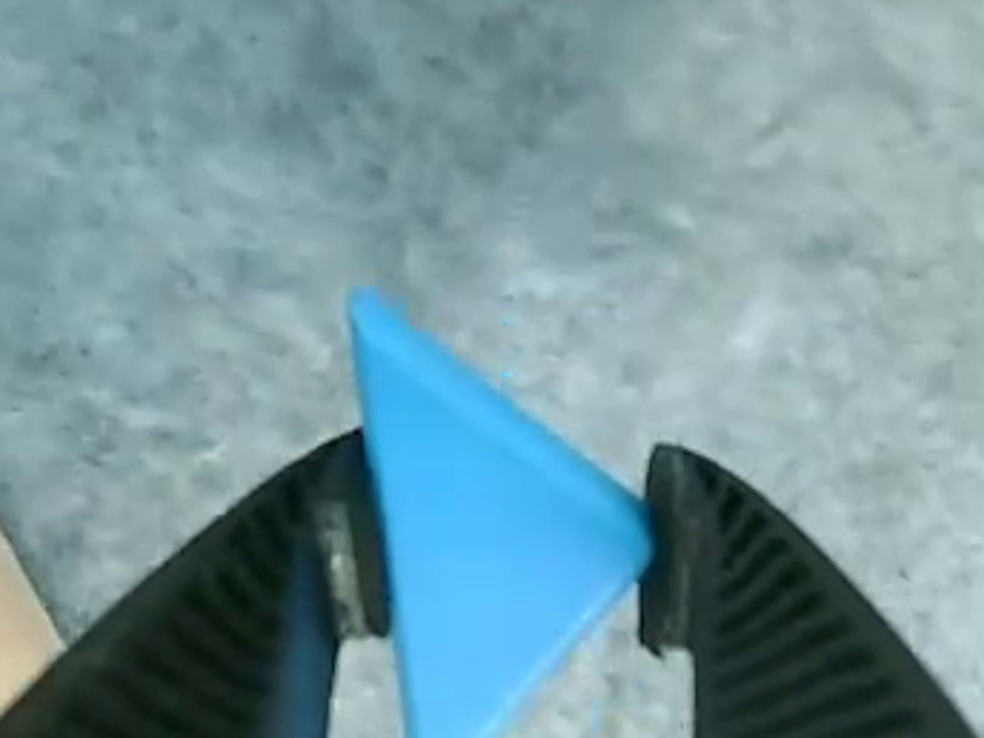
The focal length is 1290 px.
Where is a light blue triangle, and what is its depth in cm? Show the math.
Location: (479, 556)
Endpoints: (385, 550), (645, 515)
Span in pixels = sqrt((645 - 385)^2 + (550 - 515)^2) = 262 px
Real span: about 2.3 cm
Distance from the camera = focal length * real span / span in pixels = 1290 * 2.3 / 262 = 11.3 cm
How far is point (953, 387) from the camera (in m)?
0.17
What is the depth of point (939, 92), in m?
0.16
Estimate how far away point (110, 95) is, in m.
0.15
